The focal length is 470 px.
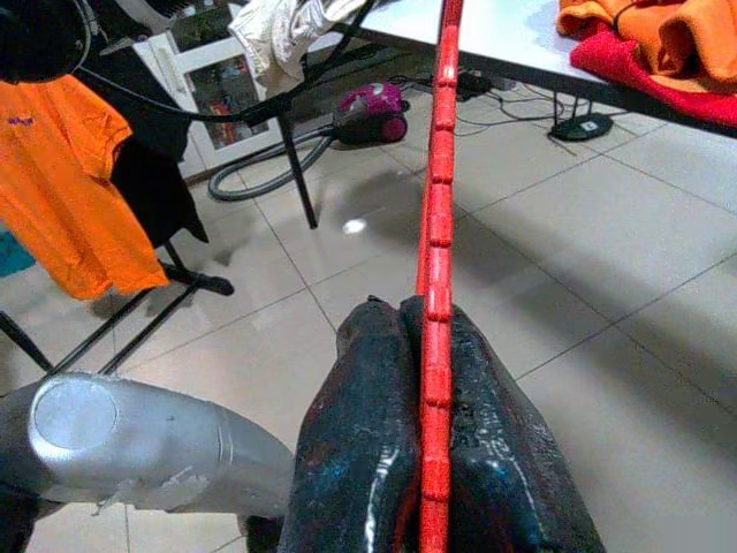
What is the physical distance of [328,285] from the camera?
1.237 meters

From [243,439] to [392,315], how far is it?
397mm

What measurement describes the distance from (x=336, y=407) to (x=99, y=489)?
0.358 m

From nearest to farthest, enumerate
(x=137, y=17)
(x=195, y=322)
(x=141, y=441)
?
(x=137, y=17) < (x=141, y=441) < (x=195, y=322)

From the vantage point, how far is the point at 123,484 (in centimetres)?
34.2

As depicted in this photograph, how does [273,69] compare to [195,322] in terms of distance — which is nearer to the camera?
[273,69]

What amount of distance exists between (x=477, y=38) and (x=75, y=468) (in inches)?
22.25

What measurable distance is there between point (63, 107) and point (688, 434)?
1.315 metres

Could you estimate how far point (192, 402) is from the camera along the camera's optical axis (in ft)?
1.331

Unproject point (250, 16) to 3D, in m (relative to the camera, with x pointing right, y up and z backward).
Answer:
(-0.210, 0.457, -0.829)

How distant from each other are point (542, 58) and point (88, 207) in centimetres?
98.5

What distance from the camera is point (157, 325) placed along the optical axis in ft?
4.017

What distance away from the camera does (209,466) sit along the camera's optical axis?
392 millimetres

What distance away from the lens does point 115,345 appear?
119.9cm

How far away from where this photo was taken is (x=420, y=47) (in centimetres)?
58.7

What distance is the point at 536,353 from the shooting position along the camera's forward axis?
0.991 m

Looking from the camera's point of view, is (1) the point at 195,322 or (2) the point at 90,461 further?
(1) the point at 195,322

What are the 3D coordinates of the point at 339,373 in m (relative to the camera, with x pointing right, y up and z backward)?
(-0.004, -0.015, -0.070)

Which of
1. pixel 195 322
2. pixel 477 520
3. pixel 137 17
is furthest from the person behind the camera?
pixel 195 322

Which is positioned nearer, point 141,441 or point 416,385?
point 416,385

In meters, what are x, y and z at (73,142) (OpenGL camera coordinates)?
(-0.591, 0.260, -0.930)

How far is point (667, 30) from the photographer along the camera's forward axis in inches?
13.18

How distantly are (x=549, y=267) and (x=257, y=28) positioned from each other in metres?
0.844
